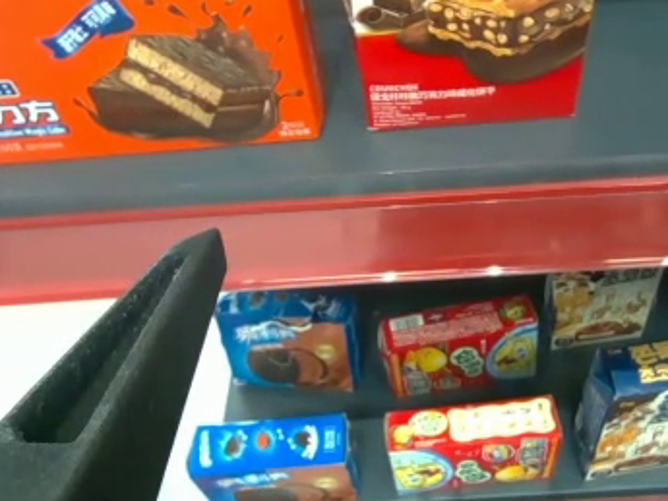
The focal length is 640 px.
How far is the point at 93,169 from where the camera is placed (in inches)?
11.28

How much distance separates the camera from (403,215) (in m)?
0.263

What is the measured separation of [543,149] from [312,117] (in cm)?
9.8

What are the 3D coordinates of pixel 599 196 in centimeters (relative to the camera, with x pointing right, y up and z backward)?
(11.0, 2.3, -25.4)

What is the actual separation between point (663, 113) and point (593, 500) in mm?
377

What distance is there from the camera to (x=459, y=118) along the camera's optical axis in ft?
0.898

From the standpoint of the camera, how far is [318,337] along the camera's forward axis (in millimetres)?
591

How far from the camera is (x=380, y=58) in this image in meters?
0.253

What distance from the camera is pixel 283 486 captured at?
0.524 meters

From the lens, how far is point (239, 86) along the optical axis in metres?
0.261

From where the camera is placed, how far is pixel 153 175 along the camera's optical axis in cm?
27.9

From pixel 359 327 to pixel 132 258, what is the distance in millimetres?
358

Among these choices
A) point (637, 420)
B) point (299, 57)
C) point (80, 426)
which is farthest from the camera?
point (637, 420)

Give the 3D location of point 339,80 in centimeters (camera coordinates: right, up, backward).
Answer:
(0.4, 8.0, -30.9)

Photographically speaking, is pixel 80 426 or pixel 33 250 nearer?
pixel 80 426

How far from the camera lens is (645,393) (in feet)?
1.446

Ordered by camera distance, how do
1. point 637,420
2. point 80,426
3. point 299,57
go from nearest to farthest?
point 80,426, point 299,57, point 637,420

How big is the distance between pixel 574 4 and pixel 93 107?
7.54 inches

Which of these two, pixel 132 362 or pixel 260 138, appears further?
pixel 260 138

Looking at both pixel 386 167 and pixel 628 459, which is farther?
pixel 628 459

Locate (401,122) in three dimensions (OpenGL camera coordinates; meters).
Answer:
(0.030, 0.055, -0.276)

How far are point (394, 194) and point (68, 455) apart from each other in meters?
0.198

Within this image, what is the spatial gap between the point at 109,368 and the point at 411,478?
0.479 m
